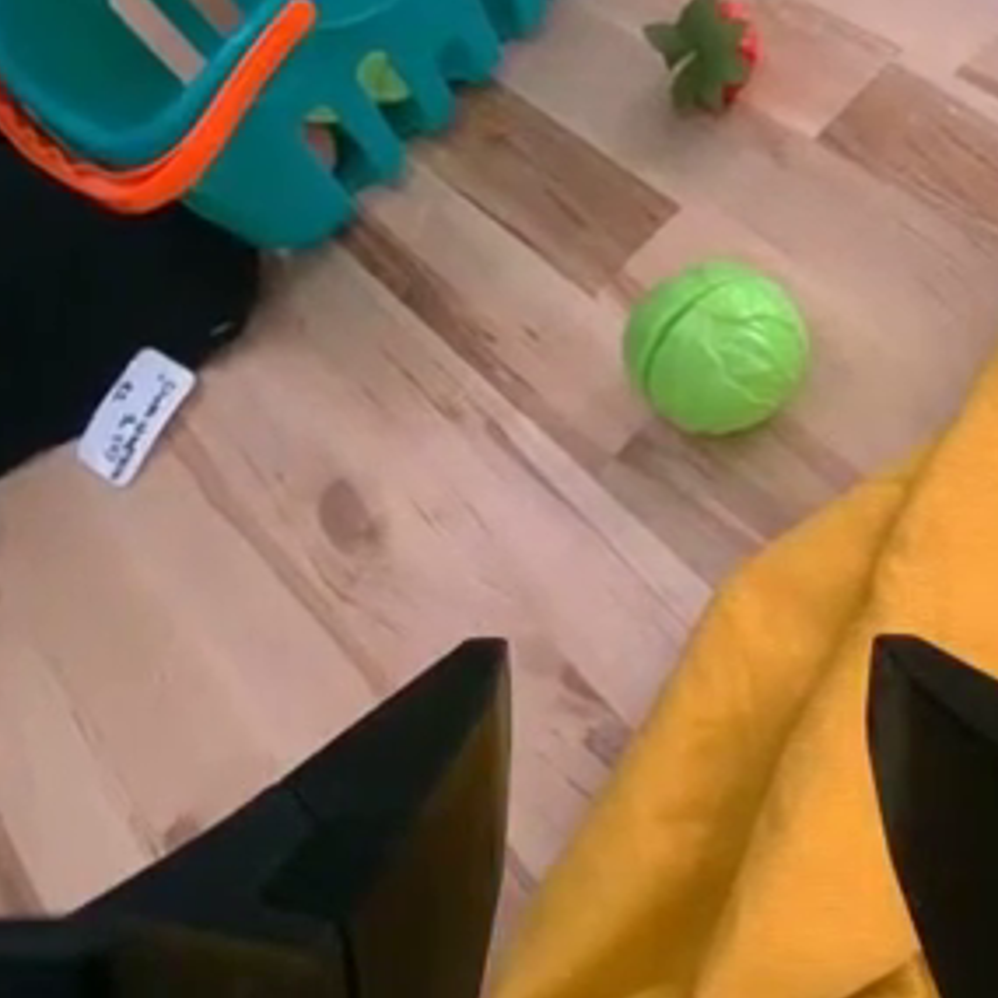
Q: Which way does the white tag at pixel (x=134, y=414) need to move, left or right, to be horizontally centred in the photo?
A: right
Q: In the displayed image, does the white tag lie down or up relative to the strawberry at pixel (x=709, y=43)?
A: down
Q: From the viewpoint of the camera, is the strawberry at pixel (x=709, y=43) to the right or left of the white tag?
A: right
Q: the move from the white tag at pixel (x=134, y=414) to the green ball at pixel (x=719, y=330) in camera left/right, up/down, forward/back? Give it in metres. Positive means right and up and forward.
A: (0.208, 0.015, -0.116)
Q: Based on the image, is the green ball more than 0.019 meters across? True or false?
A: True
